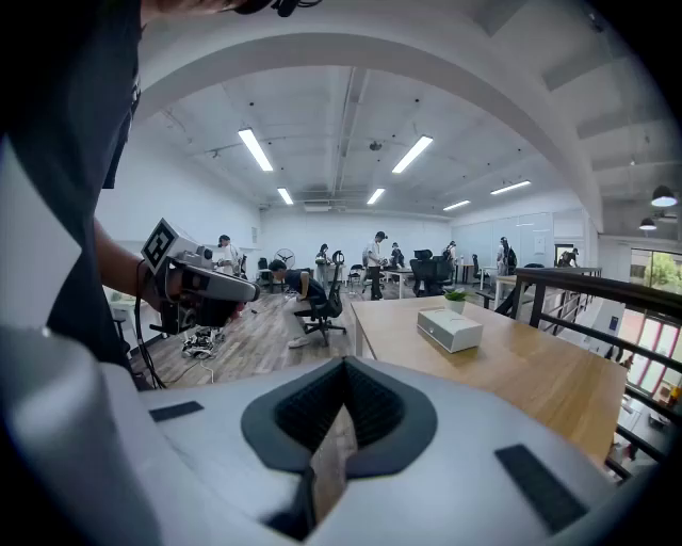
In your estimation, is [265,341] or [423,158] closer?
[265,341]

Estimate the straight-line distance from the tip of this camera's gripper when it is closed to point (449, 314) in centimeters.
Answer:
69.8

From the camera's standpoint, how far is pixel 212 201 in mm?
2815

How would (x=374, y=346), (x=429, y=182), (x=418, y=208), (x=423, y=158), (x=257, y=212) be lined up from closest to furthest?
(x=374, y=346)
(x=423, y=158)
(x=429, y=182)
(x=257, y=212)
(x=418, y=208)

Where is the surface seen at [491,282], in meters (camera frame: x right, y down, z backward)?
(4.787, 0.219, -4.097)

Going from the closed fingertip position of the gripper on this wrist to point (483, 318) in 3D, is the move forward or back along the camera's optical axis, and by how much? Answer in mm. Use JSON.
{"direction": "forward", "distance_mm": 577}

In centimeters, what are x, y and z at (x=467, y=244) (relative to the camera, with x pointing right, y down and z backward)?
(477.4, -117.4, -524.7)

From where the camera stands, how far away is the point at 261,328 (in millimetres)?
2338

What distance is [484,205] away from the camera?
14.391 feet

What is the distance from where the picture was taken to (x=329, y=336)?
2.185 metres

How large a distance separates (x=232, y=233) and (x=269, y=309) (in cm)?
236.6

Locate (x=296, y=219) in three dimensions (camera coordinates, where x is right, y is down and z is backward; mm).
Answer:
(-1701, -2062, -5615)

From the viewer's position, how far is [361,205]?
5648 millimetres

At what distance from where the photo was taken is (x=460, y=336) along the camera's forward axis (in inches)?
17.79

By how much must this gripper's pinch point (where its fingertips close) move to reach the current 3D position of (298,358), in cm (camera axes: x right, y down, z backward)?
(-48.4, 87.6, -153.4)

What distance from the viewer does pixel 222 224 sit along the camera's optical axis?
3.255 m

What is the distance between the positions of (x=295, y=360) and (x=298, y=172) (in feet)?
14.505

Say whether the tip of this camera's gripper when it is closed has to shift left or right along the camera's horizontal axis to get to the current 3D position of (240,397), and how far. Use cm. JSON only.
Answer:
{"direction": "left", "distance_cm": 3.5}

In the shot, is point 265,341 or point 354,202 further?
point 354,202

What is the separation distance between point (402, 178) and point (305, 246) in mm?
3984

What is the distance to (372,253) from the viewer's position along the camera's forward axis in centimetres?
382.4

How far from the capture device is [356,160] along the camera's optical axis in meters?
3.631

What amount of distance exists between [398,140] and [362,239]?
3.435 metres

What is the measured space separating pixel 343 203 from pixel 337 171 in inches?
62.61

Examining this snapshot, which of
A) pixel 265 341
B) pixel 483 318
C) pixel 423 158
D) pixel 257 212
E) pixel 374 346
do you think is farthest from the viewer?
pixel 257 212

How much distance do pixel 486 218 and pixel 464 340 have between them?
21.419 feet

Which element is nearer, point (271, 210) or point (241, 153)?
point (241, 153)
